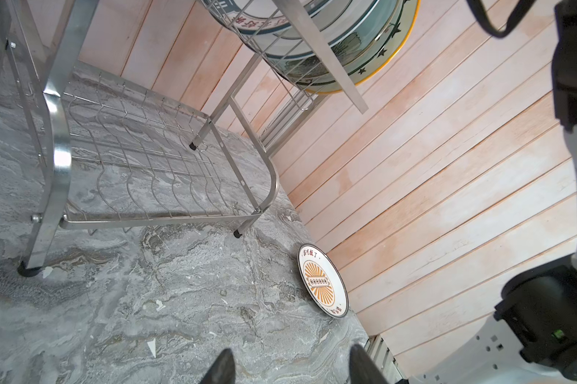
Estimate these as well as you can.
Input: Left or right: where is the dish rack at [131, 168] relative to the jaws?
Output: Left.
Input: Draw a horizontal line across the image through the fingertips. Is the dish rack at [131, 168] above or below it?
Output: Above.
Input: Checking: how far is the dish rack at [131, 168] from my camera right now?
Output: Approx. 0.404 m.
